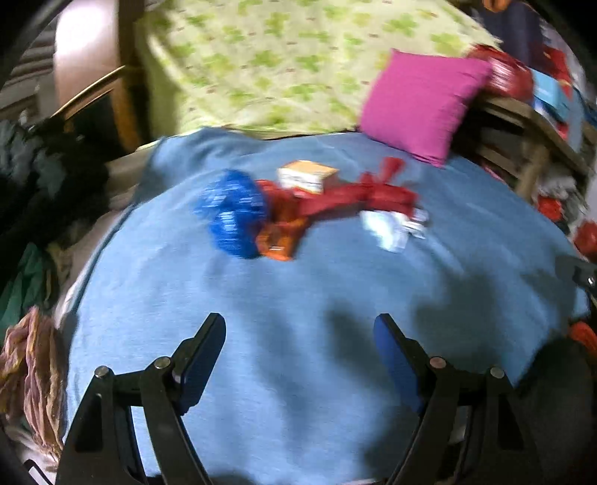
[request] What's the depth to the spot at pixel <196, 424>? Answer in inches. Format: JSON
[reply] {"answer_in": 5.3}
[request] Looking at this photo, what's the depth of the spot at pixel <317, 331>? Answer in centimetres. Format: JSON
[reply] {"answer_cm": 19.1}
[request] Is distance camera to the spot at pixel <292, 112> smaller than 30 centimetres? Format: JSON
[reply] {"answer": false}
